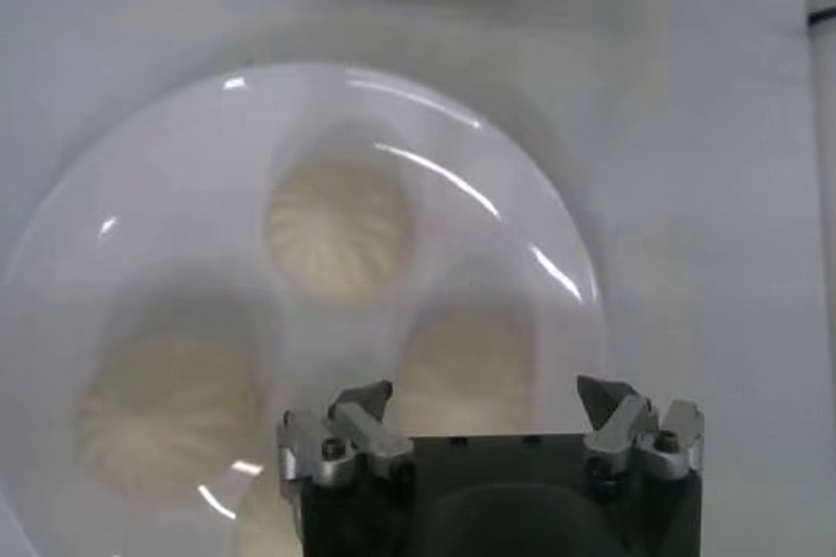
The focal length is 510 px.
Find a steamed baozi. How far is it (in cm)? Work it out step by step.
Pixel: (342, 231)
Opposite edges: (267, 230), (411, 230)
Span in the image = 411 - 267 = 144 px
Physical span ≈ 7.6 cm
Depth = focal length × physical span / span in the image = 510 × 7.6 / 144 = 26.9 cm
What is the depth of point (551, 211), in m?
0.306
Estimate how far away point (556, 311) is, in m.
0.311
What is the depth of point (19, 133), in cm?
28.3
